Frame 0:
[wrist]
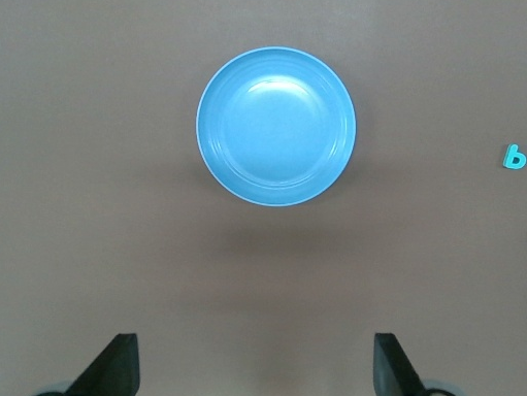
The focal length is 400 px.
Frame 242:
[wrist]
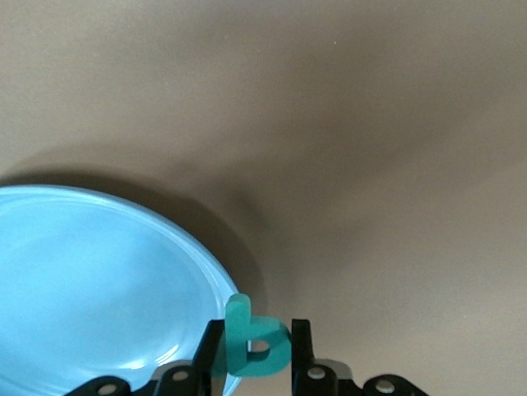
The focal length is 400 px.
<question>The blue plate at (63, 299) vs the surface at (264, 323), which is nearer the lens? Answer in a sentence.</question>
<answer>Comparing the blue plate at (63, 299) with the surface at (264, 323), the nearer to the camera is the surface at (264, 323).</answer>
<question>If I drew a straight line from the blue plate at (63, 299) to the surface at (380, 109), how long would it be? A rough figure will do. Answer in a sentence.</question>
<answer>distance from the blue plate at (63, 299) to the surface at (380, 109) is roughly 21 centimetres</answer>
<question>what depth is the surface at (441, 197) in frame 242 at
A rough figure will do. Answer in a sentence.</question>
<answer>The scene depth at the surface at (441, 197) in frame 242 is 22 centimetres.</answer>
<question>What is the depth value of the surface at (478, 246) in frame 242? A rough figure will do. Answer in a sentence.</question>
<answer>Along the camera's viewing axis, the surface at (478, 246) in frame 242 is 23 centimetres out.</answer>
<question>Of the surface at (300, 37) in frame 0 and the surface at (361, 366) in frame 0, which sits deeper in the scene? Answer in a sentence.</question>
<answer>From the camera's viewpoint, the farther of the surface at (300, 37) in frame 0 and the surface at (361, 366) in frame 0 is the surface at (361, 366) in frame 0.</answer>
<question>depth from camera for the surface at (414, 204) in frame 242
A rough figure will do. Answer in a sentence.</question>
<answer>The camera sees the surface at (414, 204) in frame 242 at a depth of 22 centimetres.</answer>
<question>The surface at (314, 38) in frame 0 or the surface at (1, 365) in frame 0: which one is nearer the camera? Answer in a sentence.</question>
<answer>The nearer to the camera, of the surface at (314, 38) in frame 0 and the surface at (1, 365) in frame 0, is the surface at (314, 38) in frame 0.</answer>
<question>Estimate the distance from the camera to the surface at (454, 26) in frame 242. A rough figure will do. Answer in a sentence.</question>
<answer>The range from the camera to the surface at (454, 26) in frame 242 is 18 centimetres.</answer>
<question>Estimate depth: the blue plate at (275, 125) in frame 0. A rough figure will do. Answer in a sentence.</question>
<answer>The scene depth at the blue plate at (275, 125) in frame 0 is 51 centimetres.</answer>
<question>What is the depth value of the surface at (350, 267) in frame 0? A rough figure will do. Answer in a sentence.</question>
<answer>The surface at (350, 267) in frame 0 lies at roughly 56 centimetres from the camera.</answer>
